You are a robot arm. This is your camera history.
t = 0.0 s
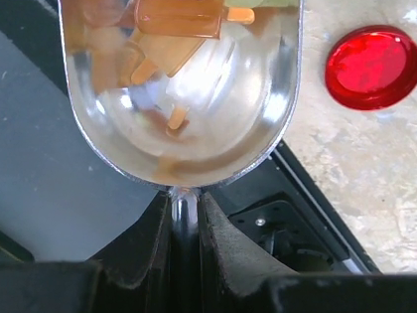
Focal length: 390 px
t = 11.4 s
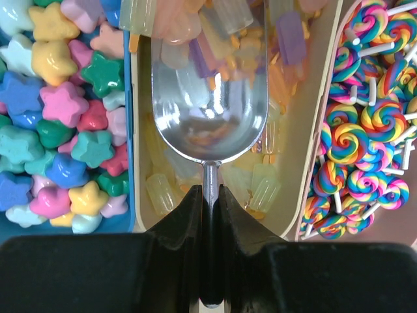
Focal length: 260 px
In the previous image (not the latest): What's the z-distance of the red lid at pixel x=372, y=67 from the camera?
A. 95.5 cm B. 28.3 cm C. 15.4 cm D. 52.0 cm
B
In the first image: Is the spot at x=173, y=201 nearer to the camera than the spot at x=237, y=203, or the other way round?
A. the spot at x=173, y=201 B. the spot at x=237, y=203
A
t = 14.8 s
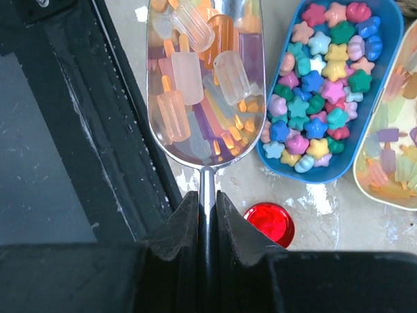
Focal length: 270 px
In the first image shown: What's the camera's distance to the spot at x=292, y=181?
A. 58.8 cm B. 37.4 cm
B
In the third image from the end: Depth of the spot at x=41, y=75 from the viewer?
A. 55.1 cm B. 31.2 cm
B
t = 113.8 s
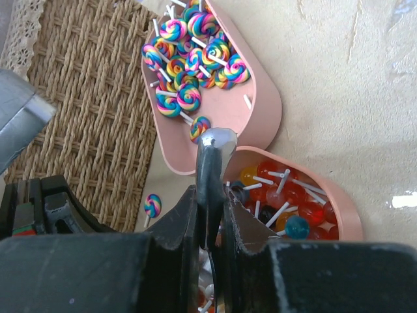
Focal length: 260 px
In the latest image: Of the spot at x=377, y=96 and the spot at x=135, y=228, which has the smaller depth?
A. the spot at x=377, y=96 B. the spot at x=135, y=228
A
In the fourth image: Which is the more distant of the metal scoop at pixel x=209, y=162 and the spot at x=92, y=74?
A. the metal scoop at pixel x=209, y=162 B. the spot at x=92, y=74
B
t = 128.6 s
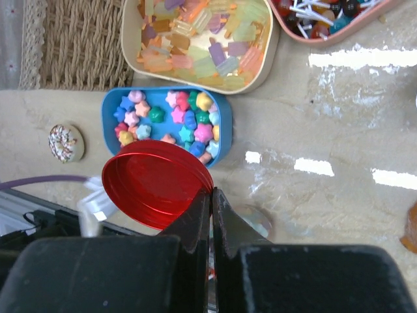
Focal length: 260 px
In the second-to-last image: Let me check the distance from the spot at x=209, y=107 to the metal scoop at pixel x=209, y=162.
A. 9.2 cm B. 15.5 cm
B
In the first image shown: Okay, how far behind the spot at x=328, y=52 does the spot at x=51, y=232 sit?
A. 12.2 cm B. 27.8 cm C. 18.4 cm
C
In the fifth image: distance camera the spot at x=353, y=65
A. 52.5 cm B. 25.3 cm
B
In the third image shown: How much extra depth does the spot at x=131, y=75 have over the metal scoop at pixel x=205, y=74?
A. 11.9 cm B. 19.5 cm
B
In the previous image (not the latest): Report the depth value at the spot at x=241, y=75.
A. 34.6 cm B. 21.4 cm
B
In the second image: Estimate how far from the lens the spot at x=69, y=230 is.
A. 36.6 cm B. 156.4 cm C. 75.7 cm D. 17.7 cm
D
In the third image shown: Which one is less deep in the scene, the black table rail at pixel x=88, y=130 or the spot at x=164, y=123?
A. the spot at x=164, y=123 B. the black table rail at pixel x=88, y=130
A
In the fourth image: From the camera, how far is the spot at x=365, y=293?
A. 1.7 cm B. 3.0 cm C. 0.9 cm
B
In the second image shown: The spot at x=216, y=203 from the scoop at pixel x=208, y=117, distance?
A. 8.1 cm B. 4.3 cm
B
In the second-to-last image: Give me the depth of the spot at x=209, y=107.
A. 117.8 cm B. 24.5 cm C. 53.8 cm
B
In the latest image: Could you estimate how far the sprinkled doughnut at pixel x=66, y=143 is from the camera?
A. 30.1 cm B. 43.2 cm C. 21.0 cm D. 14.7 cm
B
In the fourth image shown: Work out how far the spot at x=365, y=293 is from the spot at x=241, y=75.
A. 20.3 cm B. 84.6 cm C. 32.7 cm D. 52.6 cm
A
